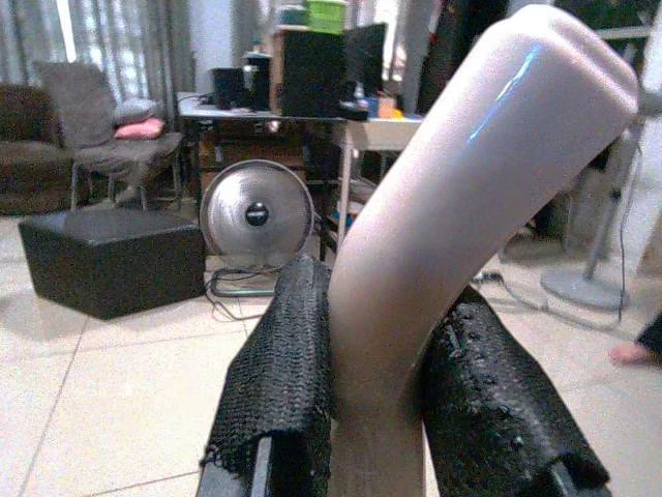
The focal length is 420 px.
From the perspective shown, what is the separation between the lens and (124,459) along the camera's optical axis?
3.032 feet

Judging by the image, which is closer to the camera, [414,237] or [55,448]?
[414,237]

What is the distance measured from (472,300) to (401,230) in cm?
2.0

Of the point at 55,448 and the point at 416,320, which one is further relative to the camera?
the point at 55,448

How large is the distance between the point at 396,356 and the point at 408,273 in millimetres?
15

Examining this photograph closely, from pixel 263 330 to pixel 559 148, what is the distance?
5.4 centimetres

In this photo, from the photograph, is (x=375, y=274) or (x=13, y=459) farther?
(x=13, y=459)

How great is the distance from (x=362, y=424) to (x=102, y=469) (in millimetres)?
1068

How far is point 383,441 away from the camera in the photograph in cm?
7.8

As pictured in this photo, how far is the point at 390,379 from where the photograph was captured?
2.85 inches

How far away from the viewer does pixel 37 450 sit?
931 millimetres

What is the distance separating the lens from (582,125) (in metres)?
0.063

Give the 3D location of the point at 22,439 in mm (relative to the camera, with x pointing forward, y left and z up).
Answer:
(955, 711, -442)

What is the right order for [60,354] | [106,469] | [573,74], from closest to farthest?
[573,74], [106,469], [60,354]

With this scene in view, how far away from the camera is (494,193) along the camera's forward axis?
0.208 ft

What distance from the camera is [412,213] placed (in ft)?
0.217

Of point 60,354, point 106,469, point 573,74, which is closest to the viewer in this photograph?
point 573,74

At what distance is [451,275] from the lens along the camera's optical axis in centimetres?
6.7

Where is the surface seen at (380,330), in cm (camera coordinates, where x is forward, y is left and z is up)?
(6.9, -0.8, -1.4)

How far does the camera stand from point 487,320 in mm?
69

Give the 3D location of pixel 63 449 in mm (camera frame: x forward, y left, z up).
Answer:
(938, 607, -459)
